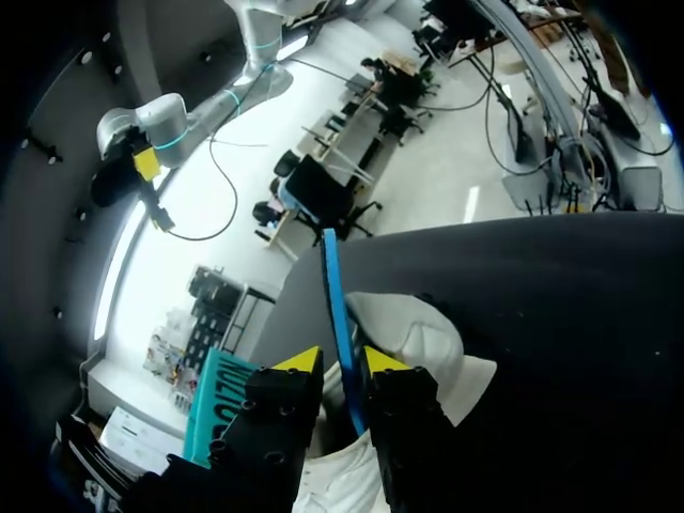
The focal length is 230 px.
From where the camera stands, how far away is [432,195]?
1655 millimetres

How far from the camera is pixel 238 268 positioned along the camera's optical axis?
276.5 cm

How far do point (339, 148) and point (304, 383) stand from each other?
3.67 metres

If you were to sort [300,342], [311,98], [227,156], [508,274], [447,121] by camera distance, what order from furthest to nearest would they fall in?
[311,98] > [227,156] > [447,121] > [300,342] > [508,274]

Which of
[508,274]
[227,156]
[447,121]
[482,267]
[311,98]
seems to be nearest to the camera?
[508,274]

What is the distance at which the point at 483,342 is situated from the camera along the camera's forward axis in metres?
0.15

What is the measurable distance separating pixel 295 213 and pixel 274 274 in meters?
1.04

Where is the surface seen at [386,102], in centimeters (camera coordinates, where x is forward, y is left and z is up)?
(285.7, -69.1, 253.0)

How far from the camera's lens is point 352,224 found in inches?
92.72

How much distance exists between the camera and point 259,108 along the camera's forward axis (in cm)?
277.1

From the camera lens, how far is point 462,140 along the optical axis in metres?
1.62

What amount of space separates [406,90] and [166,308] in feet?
16.00

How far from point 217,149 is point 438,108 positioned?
10.227 ft

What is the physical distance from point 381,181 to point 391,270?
2590 mm

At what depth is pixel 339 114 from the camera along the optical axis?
3.23 metres

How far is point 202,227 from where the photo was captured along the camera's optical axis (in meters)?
2.54

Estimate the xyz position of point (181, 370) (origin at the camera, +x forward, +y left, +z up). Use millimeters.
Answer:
(2359, 2323, -1552)

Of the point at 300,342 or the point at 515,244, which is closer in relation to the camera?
the point at 515,244

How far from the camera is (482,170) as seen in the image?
126.1cm

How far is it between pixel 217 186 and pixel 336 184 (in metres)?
1.73

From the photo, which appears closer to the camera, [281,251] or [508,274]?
[508,274]

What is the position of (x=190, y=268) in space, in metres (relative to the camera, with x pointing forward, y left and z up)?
(2.487, 1.994, -0.082)
